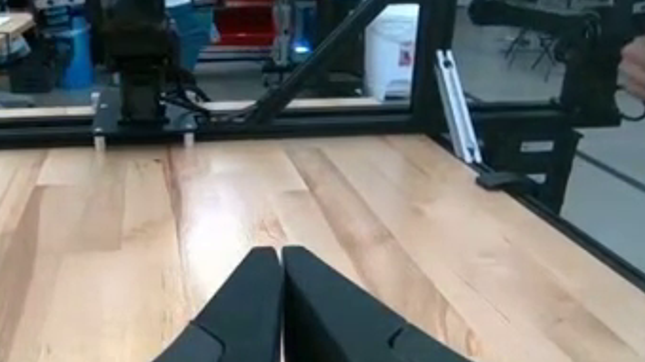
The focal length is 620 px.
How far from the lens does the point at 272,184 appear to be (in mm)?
649

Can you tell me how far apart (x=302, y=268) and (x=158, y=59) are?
0.65m

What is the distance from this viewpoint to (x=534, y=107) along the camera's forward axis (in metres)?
0.93

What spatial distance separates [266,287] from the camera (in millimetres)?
87

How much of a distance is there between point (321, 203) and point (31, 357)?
1.054ft

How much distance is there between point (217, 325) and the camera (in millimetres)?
74

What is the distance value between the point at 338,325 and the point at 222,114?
0.73 m

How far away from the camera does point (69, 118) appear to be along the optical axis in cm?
75.3

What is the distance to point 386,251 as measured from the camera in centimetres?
53.3

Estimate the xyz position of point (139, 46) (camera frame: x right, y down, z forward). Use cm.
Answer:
(-20.8, -15.3, 67.4)

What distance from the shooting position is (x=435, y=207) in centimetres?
62.7

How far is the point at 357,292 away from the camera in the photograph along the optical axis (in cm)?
8.6

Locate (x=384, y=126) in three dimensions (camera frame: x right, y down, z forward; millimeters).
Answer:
(78, -73, 839)

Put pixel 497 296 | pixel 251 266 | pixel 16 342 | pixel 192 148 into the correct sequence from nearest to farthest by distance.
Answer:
1. pixel 251 266
2. pixel 16 342
3. pixel 497 296
4. pixel 192 148

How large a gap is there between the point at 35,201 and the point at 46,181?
0.184 feet

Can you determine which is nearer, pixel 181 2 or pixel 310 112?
pixel 181 2

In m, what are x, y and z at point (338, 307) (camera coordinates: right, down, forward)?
(0.002, 0.016, 0.080)

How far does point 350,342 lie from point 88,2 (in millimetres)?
534

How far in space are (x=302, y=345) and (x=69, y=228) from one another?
494mm

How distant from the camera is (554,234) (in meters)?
0.59

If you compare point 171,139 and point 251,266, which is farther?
point 171,139

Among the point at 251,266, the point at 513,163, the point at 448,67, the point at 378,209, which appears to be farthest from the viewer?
the point at 513,163

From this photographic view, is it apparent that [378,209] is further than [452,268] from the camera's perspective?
Yes
